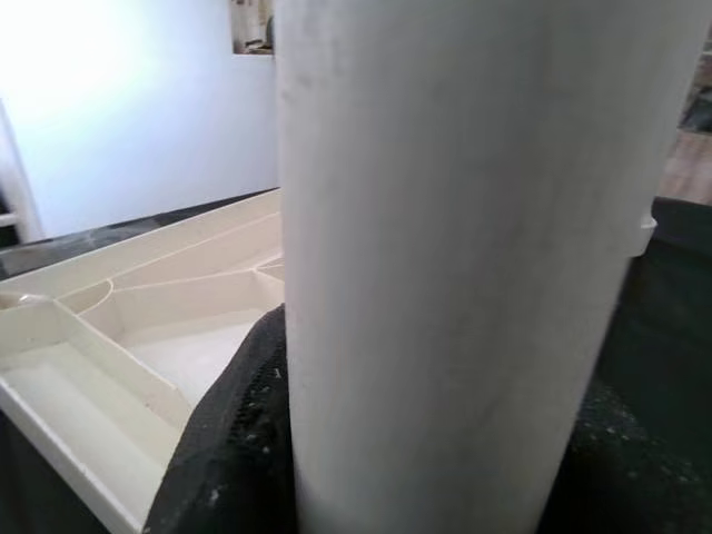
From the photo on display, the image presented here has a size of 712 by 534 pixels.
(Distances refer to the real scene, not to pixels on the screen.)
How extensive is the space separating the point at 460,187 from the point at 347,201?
0.01m

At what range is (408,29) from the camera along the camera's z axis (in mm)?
39

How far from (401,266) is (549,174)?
0.68 inches

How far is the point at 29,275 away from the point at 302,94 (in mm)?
278

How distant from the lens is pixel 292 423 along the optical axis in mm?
60

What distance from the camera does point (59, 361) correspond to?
232 millimetres

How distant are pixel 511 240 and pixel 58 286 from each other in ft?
0.94

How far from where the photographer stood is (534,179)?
0.04m

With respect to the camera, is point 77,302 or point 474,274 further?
point 77,302

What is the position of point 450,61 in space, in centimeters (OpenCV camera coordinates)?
(0.8, -1.8, 3.9)

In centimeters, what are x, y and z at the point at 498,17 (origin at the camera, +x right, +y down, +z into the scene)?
(1.2, -2.1, 3.7)

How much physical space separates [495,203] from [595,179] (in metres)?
0.01

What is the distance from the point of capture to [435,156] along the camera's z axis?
43 mm

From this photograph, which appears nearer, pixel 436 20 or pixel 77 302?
pixel 436 20

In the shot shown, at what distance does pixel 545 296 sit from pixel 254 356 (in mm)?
42

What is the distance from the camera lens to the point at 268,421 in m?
0.06

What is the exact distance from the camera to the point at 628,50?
0.04 meters

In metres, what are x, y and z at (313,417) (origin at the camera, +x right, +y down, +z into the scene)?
(-0.005, 0.019, 0.055)

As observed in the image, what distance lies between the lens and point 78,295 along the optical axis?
0.25 meters

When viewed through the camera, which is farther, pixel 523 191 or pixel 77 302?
pixel 77 302

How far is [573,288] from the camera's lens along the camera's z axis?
50mm
